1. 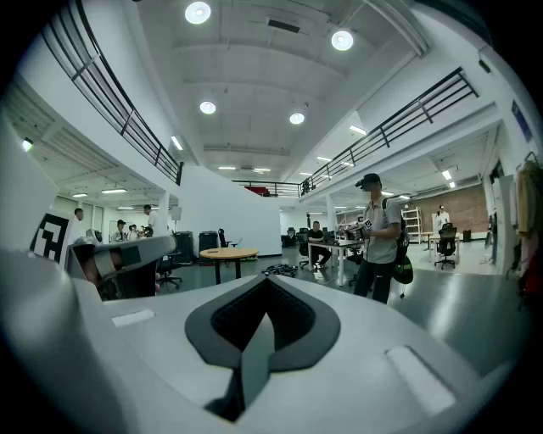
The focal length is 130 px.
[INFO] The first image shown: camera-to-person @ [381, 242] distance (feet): 3
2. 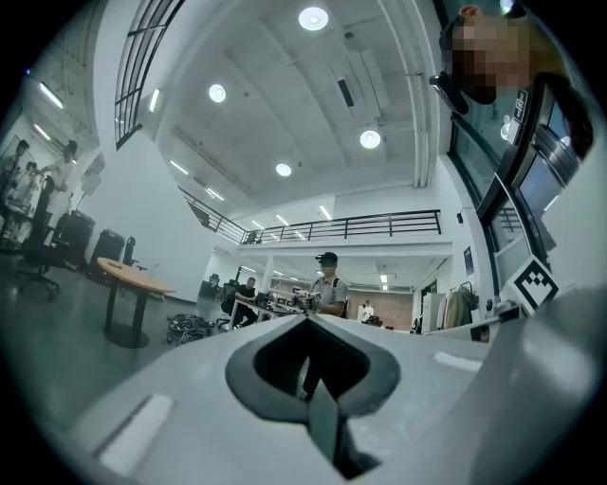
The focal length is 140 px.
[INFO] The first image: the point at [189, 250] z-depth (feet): 11
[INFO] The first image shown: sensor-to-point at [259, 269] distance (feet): 10
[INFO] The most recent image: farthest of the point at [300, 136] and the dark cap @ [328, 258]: point at [300, 136]
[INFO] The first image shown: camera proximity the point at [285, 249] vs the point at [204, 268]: point at [204, 268]
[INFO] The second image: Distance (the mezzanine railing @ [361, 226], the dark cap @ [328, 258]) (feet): 9
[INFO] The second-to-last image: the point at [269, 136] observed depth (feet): 18
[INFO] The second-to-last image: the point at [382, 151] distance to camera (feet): 7
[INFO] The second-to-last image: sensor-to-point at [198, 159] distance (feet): 20
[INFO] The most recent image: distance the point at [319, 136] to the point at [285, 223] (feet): 16
